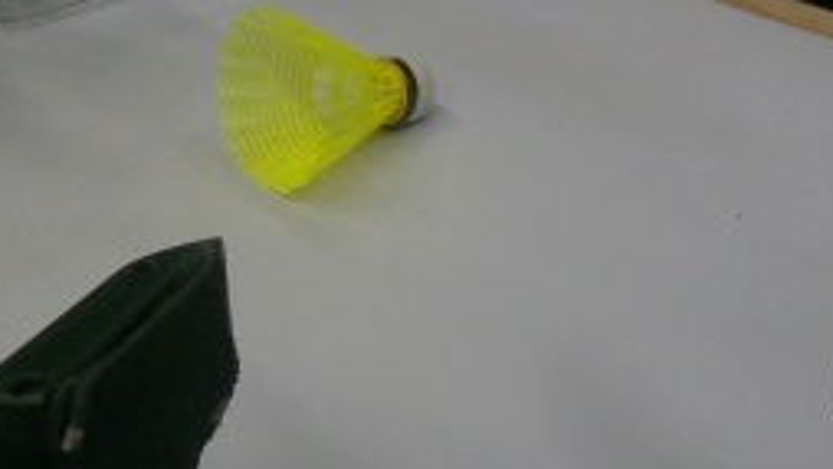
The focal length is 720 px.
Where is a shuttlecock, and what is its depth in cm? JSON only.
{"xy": [313, 96], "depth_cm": 26.1}
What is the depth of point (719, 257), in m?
0.245
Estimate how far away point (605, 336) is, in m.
0.213
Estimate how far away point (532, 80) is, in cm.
33.5
